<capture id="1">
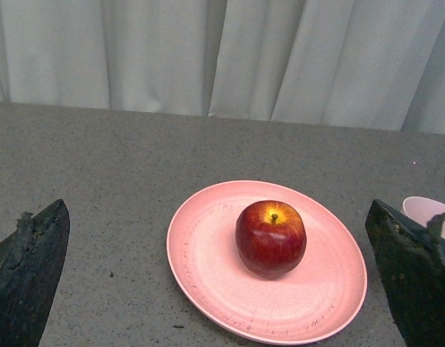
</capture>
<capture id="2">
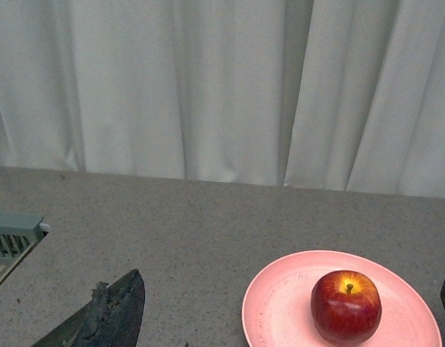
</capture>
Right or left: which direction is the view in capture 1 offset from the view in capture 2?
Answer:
right
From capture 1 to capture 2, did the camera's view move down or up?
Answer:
up
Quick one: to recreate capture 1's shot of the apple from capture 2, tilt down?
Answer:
yes
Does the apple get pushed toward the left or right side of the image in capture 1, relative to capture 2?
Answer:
left
